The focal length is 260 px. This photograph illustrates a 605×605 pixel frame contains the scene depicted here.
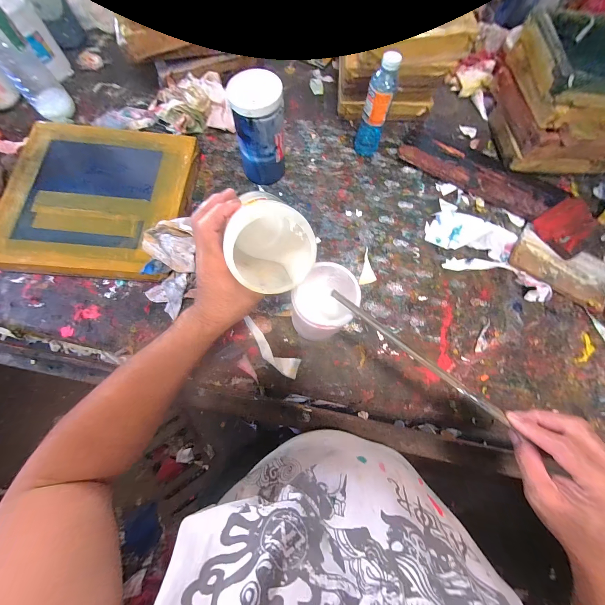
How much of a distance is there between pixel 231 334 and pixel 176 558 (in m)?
0.32

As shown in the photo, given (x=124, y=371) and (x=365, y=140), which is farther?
(x=365, y=140)

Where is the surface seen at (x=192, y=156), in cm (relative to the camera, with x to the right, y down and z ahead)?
(-24.1, -32.0, 56.3)

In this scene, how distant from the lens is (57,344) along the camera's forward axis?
557 millimetres

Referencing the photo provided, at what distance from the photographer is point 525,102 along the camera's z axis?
0.57 meters

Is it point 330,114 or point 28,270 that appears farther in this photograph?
point 330,114

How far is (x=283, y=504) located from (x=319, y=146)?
700 millimetres

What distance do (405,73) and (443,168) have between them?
8.57 inches

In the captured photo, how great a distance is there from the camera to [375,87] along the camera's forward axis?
50.2 centimetres

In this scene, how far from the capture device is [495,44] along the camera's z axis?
2.380 feet

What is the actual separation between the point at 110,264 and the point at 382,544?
56.9 centimetres

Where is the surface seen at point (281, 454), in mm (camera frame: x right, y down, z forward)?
(-29, 212, 359)

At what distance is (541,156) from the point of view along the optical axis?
58.1cm

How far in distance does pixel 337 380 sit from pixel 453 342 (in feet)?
0.78

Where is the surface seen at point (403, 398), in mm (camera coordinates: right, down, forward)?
(184, 175, 469)

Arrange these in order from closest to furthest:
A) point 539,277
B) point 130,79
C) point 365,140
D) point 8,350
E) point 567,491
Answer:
point 567,491 → point 8,350 → point 539,277 → point 365,140 → point 130,79

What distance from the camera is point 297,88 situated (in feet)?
2.28

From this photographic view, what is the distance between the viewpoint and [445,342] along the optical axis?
1.623 feet

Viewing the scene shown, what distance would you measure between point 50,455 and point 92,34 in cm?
111.9

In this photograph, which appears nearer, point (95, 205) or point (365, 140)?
point (95, 205)

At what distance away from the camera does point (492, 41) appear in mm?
725

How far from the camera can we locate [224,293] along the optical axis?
313 millimetres

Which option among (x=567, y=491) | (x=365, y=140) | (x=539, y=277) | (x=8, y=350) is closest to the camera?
(x=567, y=491)
